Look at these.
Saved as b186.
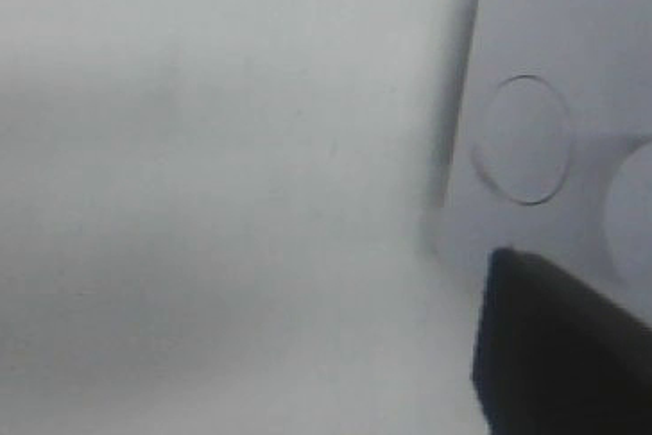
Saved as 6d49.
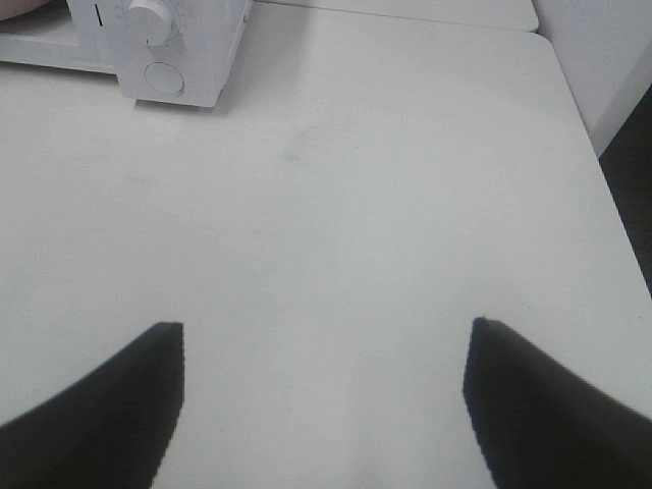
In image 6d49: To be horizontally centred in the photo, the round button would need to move right.
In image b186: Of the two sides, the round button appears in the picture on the right.
